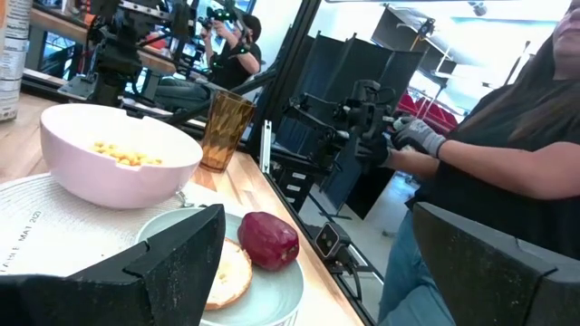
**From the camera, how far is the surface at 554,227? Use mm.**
approximately 586 mm

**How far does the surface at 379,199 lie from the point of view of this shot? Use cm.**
approximately 345.7 cm

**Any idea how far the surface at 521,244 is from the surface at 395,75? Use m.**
approximately 2.990 m

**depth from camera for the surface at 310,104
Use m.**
approximately 1.032 m

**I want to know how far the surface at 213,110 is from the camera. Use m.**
approximately 0.573 m

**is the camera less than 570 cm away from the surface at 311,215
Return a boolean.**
true

